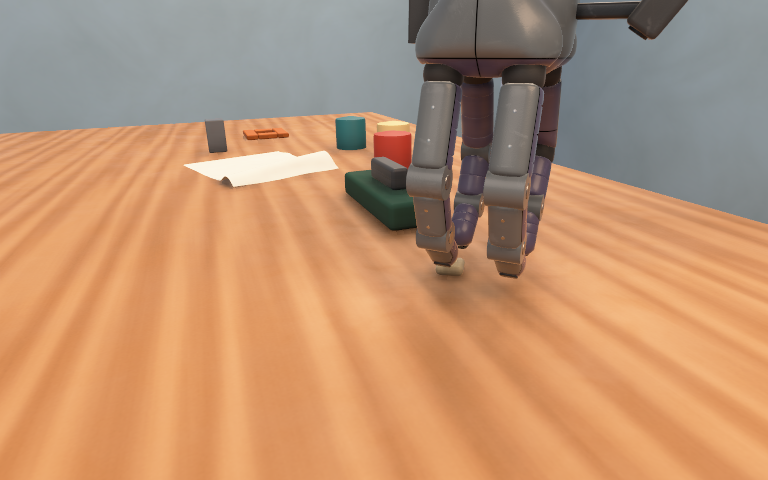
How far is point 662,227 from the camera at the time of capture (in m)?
0.44

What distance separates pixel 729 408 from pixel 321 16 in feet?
7.79

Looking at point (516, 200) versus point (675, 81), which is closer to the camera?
point (516, 200)

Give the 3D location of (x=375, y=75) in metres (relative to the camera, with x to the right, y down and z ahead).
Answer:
(-0.042, -0.813, 2.451)

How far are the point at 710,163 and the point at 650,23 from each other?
85.93 inches

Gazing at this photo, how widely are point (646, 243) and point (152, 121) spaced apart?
2.22m

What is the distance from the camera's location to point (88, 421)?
0.718 feet

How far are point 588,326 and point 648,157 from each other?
2379 millimetres

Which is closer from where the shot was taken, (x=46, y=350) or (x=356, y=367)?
(x=356, y=367)

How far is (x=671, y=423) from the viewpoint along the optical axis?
21.0 centimetres

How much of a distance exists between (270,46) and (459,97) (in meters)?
2.19

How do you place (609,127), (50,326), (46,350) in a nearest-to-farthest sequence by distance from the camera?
(46,350) → (50,326) → (609,127)

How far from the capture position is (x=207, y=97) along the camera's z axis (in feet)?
7.29

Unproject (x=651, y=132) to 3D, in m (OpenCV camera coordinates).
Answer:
(1.241, -0.499, 2.300)

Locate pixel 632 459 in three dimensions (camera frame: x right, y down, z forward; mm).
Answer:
(96, 85, 192)

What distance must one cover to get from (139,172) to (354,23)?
1.89m

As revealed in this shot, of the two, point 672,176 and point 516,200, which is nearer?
point 516,200

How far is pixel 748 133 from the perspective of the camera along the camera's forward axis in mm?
1894

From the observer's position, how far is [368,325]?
29.2 centimetres

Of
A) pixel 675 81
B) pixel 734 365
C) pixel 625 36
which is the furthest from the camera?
pixel 625 36

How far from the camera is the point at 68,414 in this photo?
22.3cm

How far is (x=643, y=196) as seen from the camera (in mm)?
539

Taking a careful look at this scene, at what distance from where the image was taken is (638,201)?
1.712 ft
